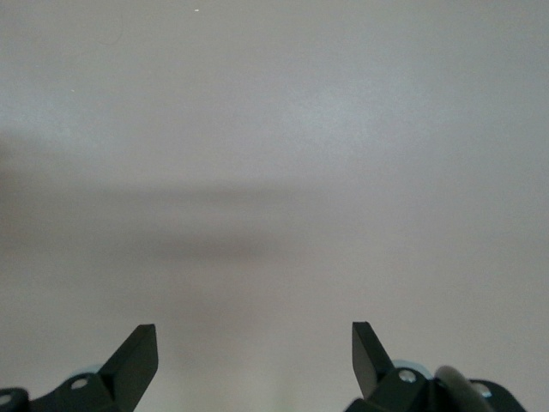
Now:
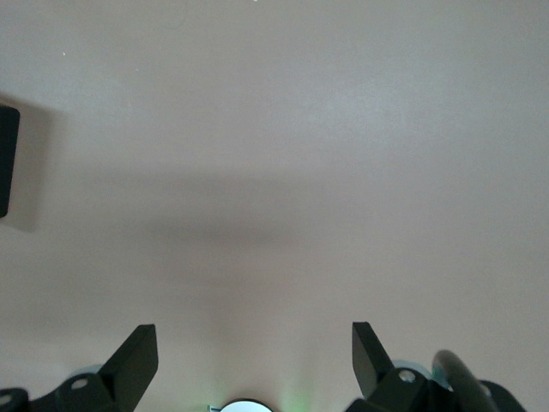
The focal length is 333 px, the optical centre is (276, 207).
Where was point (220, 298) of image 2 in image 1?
[183, 333]
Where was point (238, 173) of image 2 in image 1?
[192, 197]
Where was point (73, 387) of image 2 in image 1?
on the gripper
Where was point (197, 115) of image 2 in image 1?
[143, 136]
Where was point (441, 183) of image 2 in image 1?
[410, 194]
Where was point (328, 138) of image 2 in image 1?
[287, 153]
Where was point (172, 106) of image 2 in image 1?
[115, 127]
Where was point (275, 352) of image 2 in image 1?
[247, 388]
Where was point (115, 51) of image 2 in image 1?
[47, 70]
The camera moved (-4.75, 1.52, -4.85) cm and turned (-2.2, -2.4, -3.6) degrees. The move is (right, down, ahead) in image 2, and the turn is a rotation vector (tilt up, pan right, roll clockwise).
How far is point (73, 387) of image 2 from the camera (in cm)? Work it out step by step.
Same point in image 1: it moves with the camera, so can't triangulate
Depth by eye ≈ 10.1 cm
